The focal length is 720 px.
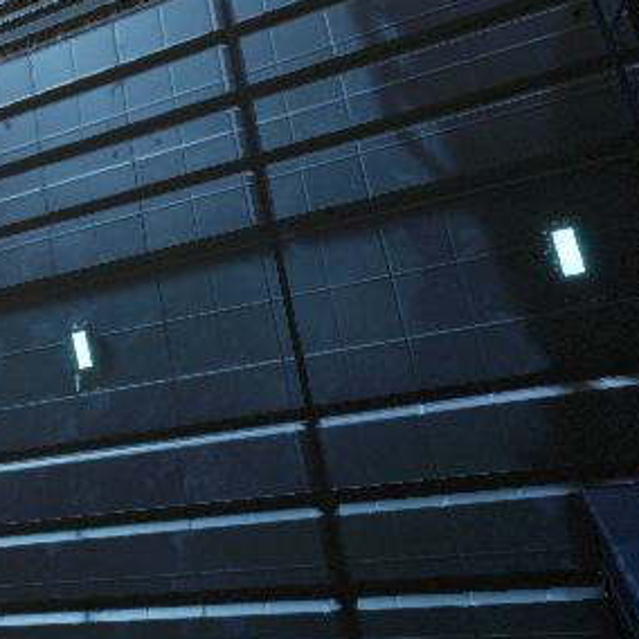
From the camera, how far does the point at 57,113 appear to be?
9868mm

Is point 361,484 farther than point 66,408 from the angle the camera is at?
No

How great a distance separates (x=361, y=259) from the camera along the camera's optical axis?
911 cm

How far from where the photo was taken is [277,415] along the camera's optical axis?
953 cm

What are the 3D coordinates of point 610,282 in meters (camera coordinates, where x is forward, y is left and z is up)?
(8.56, -3.00, 0.50)

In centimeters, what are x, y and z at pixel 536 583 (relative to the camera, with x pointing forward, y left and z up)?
(871, -209, -257)

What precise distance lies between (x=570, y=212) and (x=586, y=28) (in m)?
2.08

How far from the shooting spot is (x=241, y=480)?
9.17 metres

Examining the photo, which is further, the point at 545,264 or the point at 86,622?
the point at 86,622

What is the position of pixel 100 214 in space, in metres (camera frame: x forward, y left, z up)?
(9.68, 3.07, 1.45)

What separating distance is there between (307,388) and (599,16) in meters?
5.44

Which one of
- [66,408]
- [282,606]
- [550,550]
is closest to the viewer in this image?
[550,550]

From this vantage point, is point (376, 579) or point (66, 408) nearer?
point (376, 579)

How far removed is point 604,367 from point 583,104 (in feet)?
9.37

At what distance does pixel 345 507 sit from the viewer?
897 centimetres

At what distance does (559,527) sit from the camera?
27.8ft

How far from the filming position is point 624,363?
28.7ft

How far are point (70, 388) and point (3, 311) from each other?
1.62m

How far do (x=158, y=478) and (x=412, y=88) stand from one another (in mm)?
5766

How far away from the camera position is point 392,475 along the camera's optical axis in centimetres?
881

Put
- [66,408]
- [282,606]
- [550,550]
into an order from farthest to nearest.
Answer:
[66,408] > [282,606] > [550,550]

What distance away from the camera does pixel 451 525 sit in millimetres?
8674

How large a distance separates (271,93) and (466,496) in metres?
5.29
